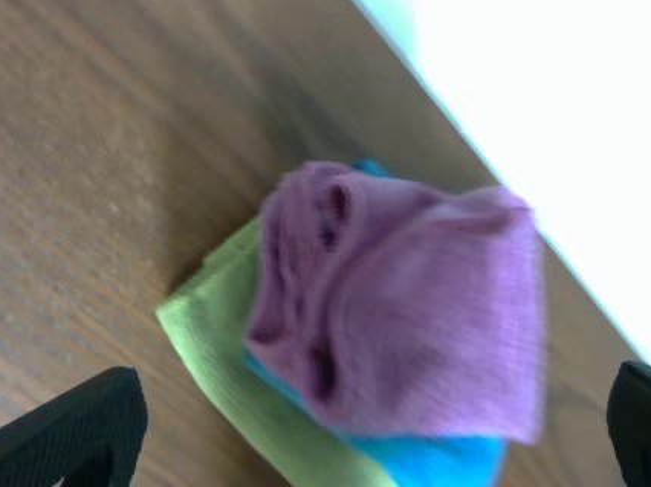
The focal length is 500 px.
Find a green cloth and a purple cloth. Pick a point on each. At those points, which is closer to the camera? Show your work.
Green cloth: pixel (202, 313), depth ≈ 21.8 cm
Purple cloth: pixel (396, 321), depth ≈ 18.1 cm
Compare the depths: 18.1 < 21.8
Closer: purple cloth
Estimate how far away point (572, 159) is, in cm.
36.3
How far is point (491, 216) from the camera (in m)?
0.20
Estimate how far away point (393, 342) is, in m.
0.18
